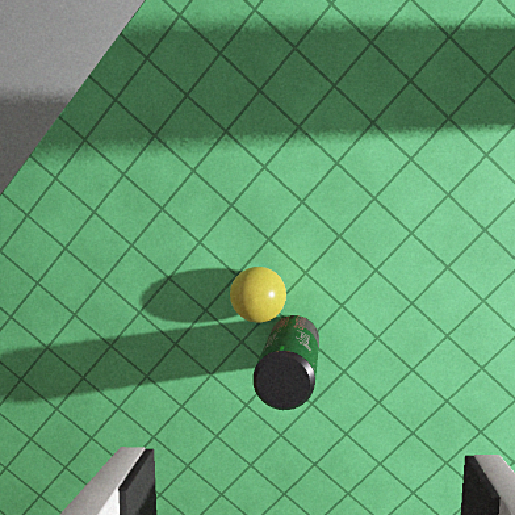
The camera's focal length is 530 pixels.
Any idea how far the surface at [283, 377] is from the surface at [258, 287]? 10.6 centimetres
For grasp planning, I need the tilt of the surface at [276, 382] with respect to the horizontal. 0 degrees
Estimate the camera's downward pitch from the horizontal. 79 degrees
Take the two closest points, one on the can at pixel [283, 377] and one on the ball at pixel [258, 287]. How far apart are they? 0.9 centimetres
